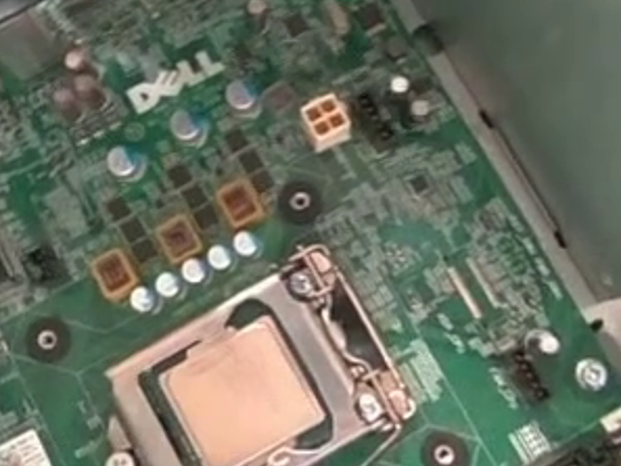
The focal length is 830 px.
Question: Is the cpu @ (239,400) in excess of 33cm from the lens?
Answer: nope

Question: How far apart, point to point, are point (197,57) and the cpu @ (239,400)? Answer in centimeters.
Answer: about 9.5cm

Question: Say the depth of the green motherboard @ (70,343). Answer in centimeters.
Answer: about 21.8cm

Question: I want to know how far point (19,373) is from the camera. Answer in centimeters.
Answer: about 21.7cm

Question: Roughly how far is the green motherboard @ (70,343) from point (1,1) in the actual scene? Answer in centimeters.
Answer: about 8.9cm

Question: Point (195,118) closer than 40cm to the lens?
Answer: yep

